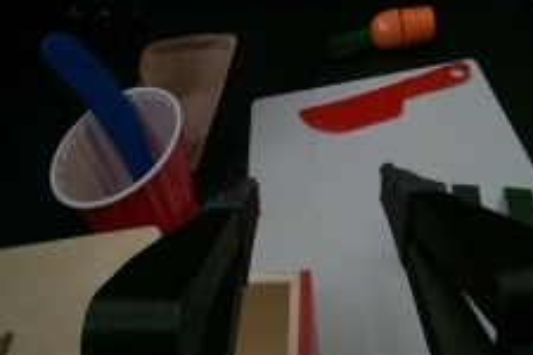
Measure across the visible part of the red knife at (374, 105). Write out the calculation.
Actual size ≈ 17.0 cm
Edges: (310, 125), (468, 76)
Apparent size = √((468 - 310)² + (125 - 76)²) = 165 px
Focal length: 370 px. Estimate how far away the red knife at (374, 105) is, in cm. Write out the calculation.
Distance = focal length · actual size / apparent size = 370 · 17.0 / 165 = 38.1 cm
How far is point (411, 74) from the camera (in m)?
0.401
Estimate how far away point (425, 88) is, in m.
0.382
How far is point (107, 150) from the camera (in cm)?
29.1
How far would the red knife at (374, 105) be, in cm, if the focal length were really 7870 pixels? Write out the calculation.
Distance = focal length · actual size / apparent size = 7870 · 17.0 / 165 = 810.8 cm
